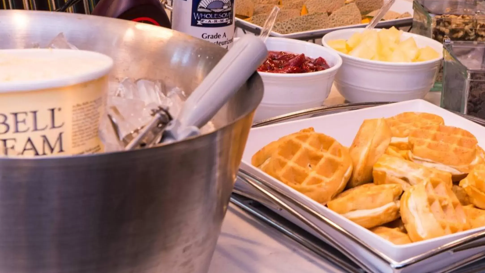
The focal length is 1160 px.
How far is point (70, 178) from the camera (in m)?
0.829
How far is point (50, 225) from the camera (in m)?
0.843
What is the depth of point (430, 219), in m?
1.080
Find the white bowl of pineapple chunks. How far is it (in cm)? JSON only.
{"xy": [383, 64], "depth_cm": 144.0}
